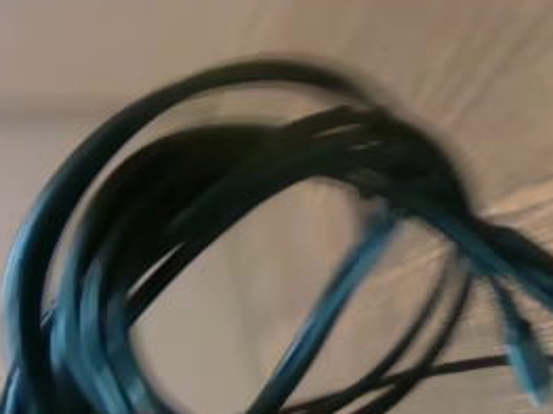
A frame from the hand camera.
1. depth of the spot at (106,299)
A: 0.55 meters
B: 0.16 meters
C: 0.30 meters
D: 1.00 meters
B
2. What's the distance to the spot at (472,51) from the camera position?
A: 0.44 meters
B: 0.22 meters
A
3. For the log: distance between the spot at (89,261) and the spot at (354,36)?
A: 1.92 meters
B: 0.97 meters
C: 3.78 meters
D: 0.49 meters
D
